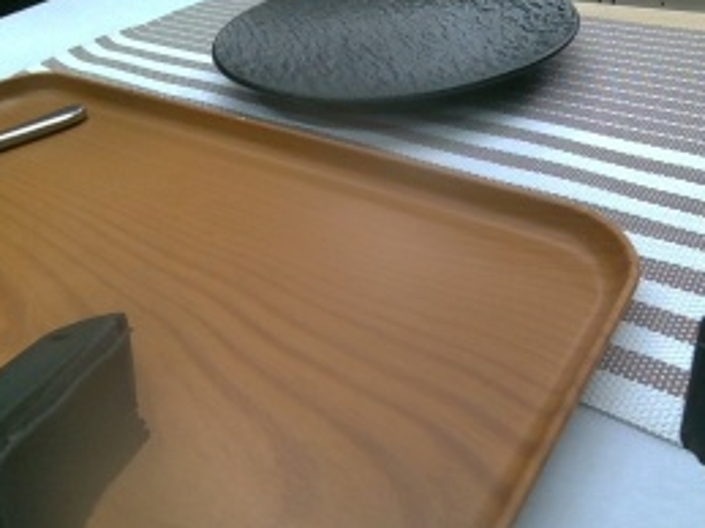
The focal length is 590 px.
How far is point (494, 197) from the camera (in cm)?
22.2
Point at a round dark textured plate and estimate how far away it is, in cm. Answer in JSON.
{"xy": [390, 36], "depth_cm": 35.7}
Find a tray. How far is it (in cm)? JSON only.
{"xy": [371, 303], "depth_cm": 19.6}
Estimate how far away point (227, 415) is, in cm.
16.8
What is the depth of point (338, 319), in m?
0.19
